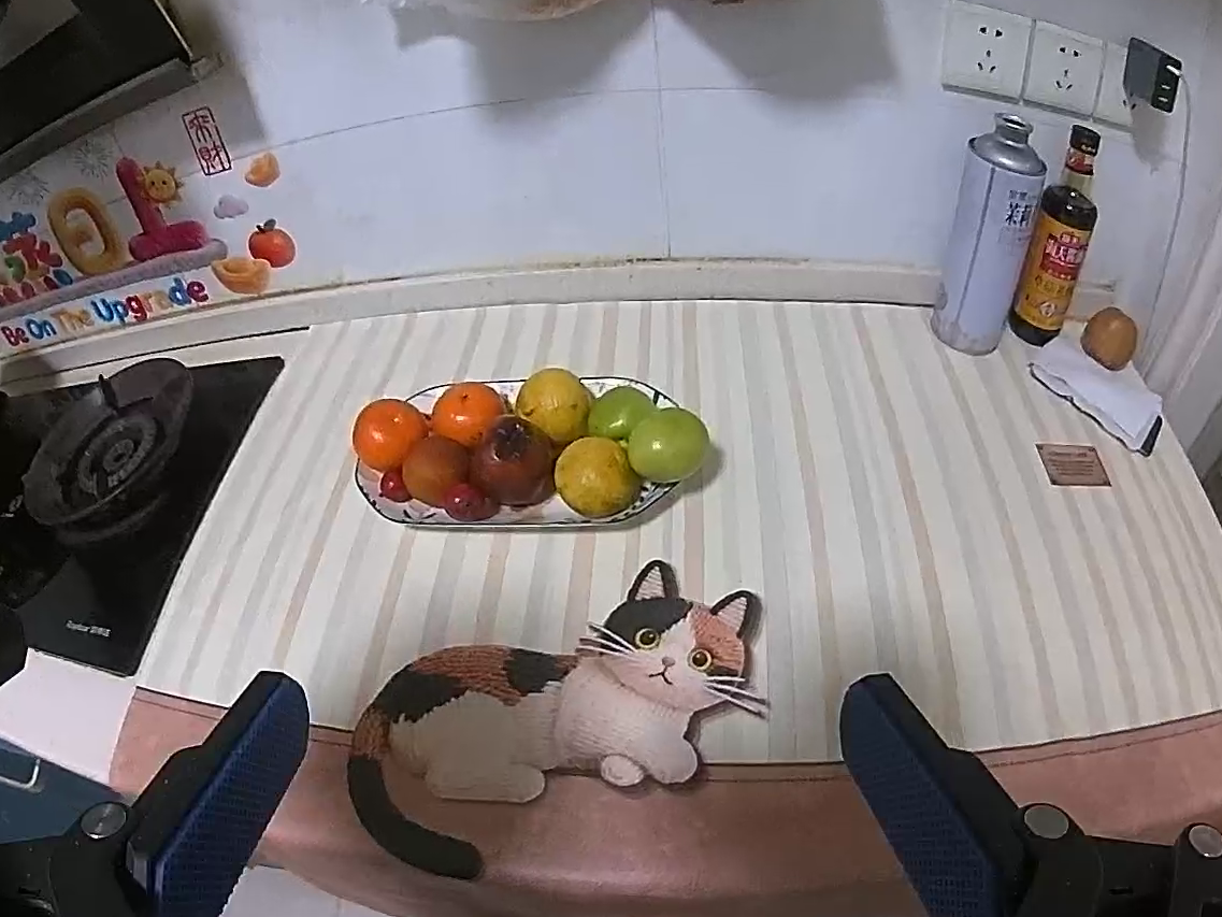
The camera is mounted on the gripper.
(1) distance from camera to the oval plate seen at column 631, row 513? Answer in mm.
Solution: Estimated at 484 mm.
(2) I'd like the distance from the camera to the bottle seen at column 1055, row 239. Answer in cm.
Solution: About 48.7 cm from the camera.
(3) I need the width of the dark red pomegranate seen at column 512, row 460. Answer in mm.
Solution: About 66 mm, judging by the image.
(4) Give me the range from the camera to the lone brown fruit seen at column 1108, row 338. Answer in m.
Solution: Around 0.525 m.
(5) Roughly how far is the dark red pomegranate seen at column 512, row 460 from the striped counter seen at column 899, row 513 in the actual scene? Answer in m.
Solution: My estimate is 0.302 m.
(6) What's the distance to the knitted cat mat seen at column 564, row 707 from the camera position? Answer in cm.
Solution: Depth: 41.9 cm.
